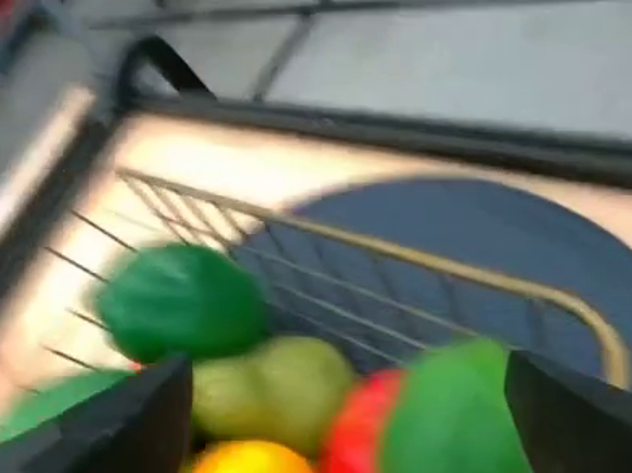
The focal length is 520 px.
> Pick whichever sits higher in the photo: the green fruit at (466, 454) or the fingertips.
the fingertips
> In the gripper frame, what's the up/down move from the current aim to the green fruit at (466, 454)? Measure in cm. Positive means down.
3.9
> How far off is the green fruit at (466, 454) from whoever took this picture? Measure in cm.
14.3
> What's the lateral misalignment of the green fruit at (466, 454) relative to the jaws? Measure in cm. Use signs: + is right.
3.6
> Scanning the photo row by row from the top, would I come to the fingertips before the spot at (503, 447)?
yes
